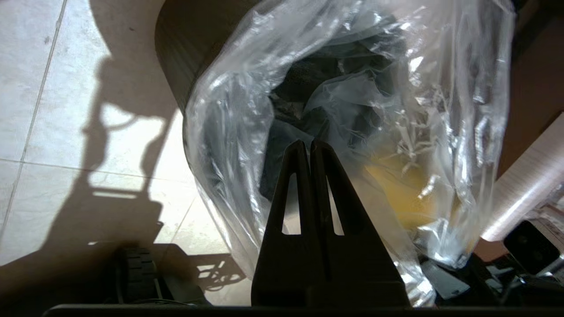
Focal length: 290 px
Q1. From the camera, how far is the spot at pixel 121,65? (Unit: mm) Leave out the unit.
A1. 439

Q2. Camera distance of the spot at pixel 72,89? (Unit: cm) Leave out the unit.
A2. 42.3

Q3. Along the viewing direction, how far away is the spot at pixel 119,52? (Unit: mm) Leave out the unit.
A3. 428

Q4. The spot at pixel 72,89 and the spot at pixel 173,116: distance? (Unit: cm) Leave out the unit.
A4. 15.3

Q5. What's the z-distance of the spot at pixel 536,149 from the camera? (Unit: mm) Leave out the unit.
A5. 574

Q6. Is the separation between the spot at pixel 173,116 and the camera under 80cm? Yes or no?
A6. yes

